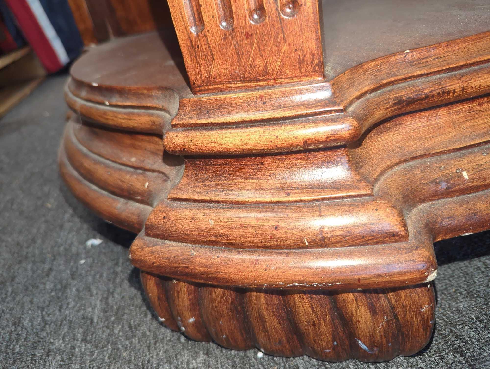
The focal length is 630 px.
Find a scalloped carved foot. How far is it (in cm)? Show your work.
Location: (298, 317)
Edges: (153, 307), (432, 327)
Size in pixels = √((432 − 153)² + (327 − 307)²) = 280 px
Actual size ≈ 13.0 cm
Depth = focal length × actual size ÷ size in pixels = 630 × 13.0 ÷ 280 = 29.2 cm
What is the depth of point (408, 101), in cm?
28.0
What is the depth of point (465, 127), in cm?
29.3
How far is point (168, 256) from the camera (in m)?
0.293
